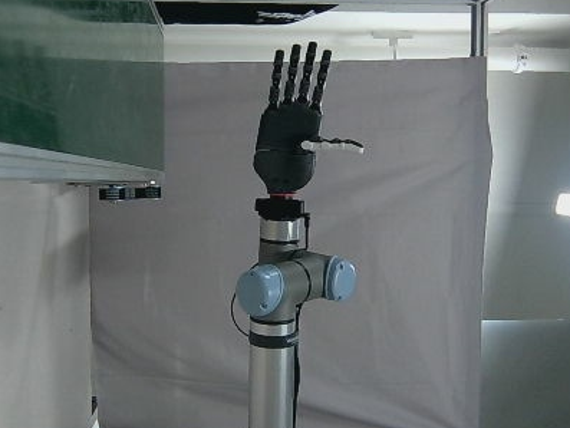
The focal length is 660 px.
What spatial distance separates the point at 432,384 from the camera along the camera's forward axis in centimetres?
161.2

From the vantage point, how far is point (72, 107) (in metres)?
0.495

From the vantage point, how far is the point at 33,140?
0.390 m

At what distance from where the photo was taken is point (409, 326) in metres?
1.598

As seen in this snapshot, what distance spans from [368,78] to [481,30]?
29.7cm

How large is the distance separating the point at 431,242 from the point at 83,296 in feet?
2.682

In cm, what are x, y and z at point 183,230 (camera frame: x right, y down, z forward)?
(-24.0, 3.9, 155.1)

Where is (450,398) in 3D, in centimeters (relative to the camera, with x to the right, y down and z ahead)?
(40.0, 44.8, 161.8)

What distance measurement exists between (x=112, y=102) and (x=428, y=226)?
3.449 feet

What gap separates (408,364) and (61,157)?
4.242 feet

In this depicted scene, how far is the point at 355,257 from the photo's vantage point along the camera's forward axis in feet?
5.175

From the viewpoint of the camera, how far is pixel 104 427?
159.1 centimetres

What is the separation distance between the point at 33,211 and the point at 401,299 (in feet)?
2.893

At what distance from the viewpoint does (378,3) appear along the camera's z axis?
1570 mm

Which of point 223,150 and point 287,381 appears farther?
point 223,150

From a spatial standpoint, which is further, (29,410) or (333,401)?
(333,401)

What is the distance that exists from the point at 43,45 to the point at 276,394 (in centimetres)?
80.2

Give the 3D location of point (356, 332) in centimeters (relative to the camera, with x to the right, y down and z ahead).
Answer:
(17.1, 28.3, 159.0)

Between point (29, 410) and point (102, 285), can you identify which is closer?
point (29, 410)

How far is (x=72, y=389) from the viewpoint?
4.515 ft

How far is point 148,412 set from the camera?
5.219ft
